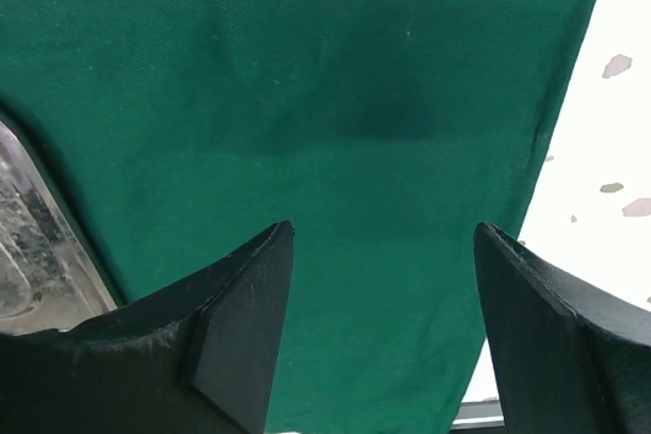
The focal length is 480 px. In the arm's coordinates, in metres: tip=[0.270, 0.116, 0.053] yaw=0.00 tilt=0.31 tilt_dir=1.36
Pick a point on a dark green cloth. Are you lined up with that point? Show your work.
Dark green cloth: pixel (228, 55)
Spot straight below the gripper: (376, 161)
Error right in the picture ≈ -0.048 m
Error up in the picture ≈ 0.044 m
Picture right, in the arm's axes = (cos(yaw), sin(yaw)) = (cos(0.00), sin(0.00)) = (1.000, 0.000)
Picture up, in the arm's axes = (-sin(yaw), cos(yaw)) = (0.000, 1.000)
Move = error right · picture right + error up · picture up = -0.048 · (1.000, 0.000) + 0.044 · (0.000, 1.000) = (-0.048, 0.044) m
Target = tip + move = (0.270, 0.116) + (-0.048, 0.044) = (0.222, 0.160) m
Distance to move = √((-0.048)² + 0.044²) = 0.065 m
Lined up (within 0.02 m)? 0.065 ≥ 0.02, so no
